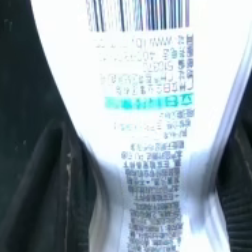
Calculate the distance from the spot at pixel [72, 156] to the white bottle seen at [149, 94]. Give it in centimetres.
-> 2.3 centimetres
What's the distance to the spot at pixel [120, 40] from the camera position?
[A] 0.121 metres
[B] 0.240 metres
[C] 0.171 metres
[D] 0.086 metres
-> D
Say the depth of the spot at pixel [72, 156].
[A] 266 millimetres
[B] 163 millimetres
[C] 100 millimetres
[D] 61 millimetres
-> C
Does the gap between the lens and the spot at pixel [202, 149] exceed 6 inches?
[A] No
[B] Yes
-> A
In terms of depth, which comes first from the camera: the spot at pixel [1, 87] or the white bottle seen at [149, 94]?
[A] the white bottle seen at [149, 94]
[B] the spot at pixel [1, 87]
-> A
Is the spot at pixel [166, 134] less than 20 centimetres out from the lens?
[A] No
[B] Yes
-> B
